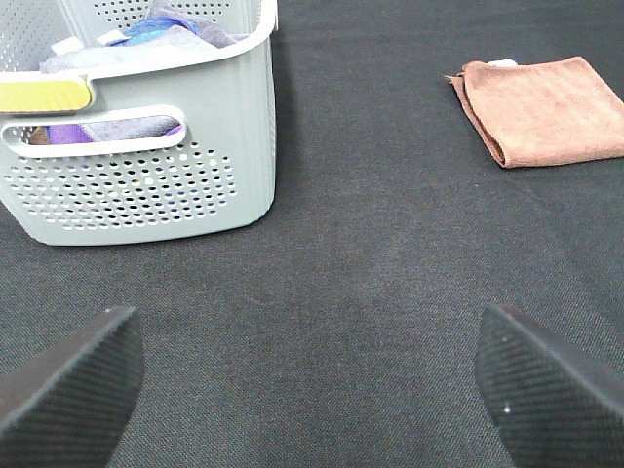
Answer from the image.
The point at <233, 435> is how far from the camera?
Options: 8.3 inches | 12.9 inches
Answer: 12.9 inches
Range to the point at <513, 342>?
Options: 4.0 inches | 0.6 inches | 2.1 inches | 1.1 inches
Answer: 4.0 inches
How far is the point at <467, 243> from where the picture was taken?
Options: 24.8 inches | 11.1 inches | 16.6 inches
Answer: 16.6 inches
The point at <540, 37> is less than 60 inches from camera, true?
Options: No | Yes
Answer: Yes
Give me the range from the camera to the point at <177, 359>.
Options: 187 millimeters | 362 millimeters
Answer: 362 millimeters
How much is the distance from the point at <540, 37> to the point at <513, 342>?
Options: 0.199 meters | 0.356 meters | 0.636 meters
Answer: 0.636 meters
